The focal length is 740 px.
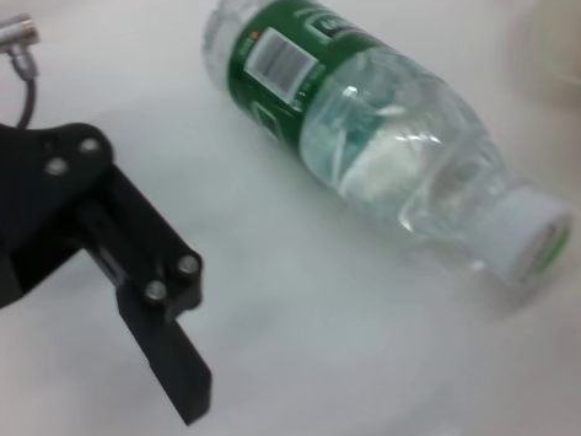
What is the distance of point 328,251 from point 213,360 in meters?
0.063

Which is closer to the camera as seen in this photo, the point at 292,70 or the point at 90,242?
the point at 90,242

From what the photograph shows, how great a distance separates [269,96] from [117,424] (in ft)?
0.455

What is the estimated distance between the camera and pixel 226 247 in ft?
1.016

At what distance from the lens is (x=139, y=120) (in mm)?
370

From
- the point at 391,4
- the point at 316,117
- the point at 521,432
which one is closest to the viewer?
the point at 521,432

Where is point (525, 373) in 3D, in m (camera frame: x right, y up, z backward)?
(0.079, -0.053, -0.253)

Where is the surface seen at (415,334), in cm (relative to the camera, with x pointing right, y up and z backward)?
(4.5, -4.2, -26.9)

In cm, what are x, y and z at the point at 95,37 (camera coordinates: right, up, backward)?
(-11.1, 10.3, -42.4)

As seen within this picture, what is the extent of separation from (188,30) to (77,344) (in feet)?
0.642

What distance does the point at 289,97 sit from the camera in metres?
0.293

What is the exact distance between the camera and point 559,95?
1.075ft

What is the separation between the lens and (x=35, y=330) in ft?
0.991

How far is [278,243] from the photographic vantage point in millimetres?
306

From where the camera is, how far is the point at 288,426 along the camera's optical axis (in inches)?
10.12

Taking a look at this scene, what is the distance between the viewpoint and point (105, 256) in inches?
6.68

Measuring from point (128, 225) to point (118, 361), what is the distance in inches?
5.04

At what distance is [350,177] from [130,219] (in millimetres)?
122

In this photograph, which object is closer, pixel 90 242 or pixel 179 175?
pixel 90 242

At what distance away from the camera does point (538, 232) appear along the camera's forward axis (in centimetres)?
23.8

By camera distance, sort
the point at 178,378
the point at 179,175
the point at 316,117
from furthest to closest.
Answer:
the point at 179,175
the point at 316,117
the point at 178,378

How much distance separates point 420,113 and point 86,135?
0.134 metres

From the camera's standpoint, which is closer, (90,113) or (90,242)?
(90,242)
